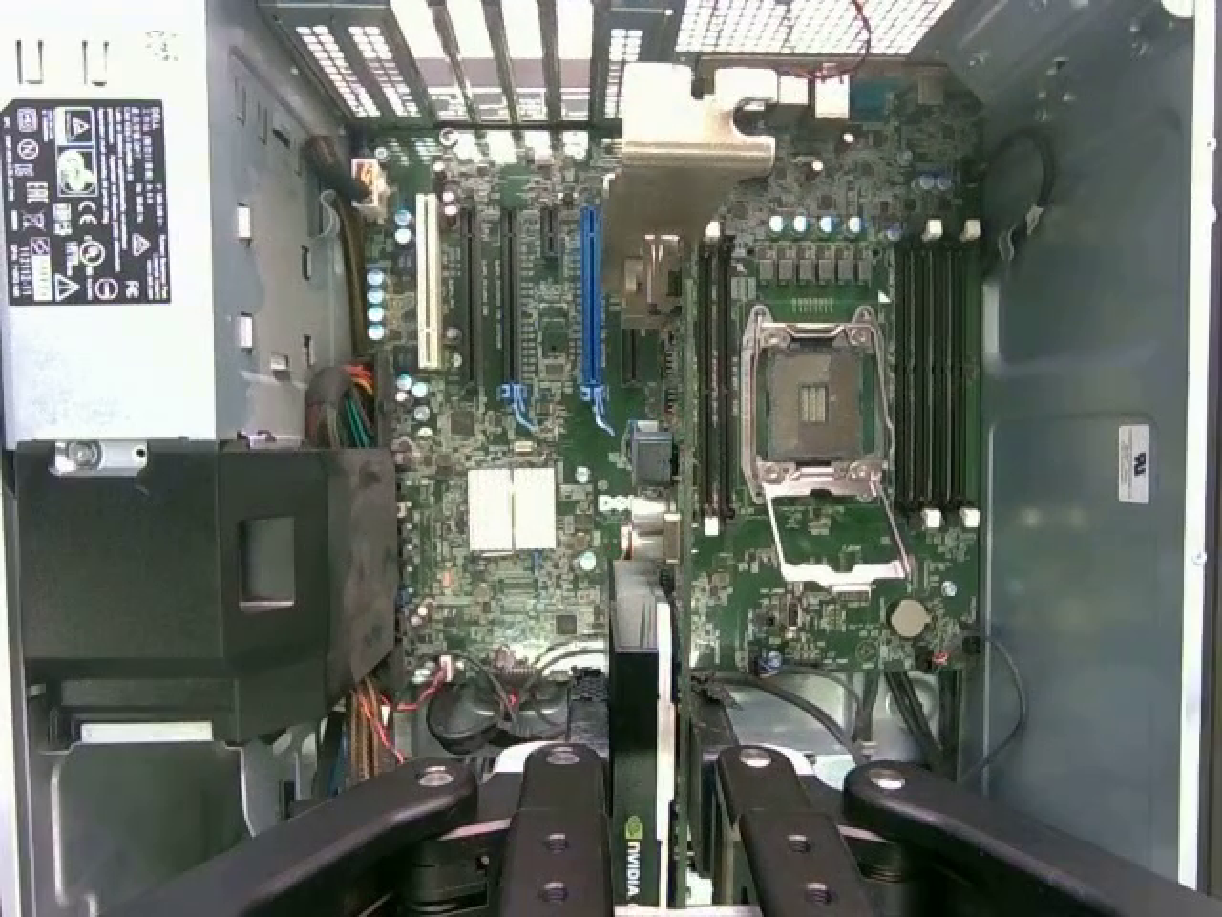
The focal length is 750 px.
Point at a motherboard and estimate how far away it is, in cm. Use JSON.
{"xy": [514, 514], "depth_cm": 38.4}
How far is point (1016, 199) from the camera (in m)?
0.366
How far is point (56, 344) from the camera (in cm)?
23.7
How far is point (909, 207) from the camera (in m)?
0.392
